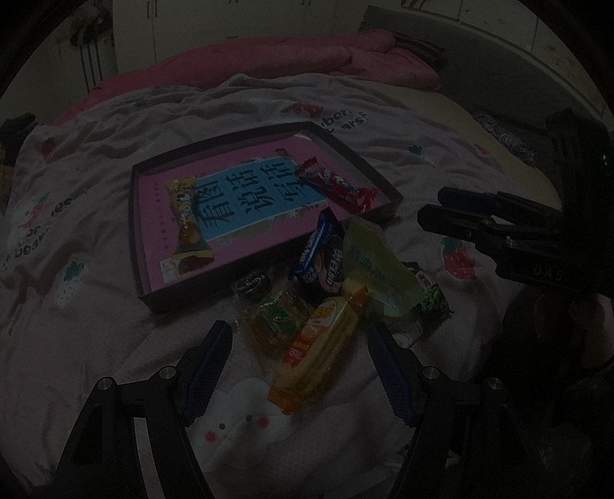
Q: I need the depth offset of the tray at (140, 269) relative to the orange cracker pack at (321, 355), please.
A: 1.6 in
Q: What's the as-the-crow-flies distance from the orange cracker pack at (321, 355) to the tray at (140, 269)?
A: 7.1 in
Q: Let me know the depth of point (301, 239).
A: 8.4 in
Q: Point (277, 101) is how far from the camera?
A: 15.4 in
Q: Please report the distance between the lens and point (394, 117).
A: 18.1 in
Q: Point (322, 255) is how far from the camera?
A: 7.7 in
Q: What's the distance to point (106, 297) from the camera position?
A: 7.0 in
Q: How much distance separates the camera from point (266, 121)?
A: 15.8 in
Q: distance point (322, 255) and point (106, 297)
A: 8.6 in
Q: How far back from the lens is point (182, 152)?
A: 11.5 in
